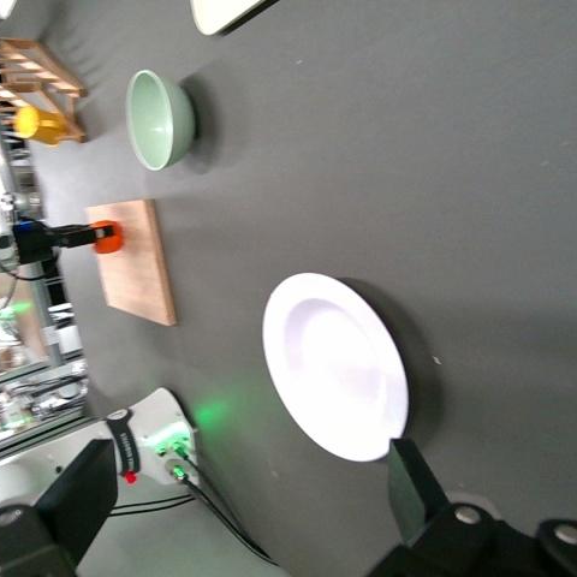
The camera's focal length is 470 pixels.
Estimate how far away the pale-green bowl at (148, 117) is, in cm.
65.1
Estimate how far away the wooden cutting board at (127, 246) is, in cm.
96.5
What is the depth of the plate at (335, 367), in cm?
50.5
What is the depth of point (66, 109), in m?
1.033
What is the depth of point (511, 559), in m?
0.097
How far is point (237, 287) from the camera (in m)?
0.686
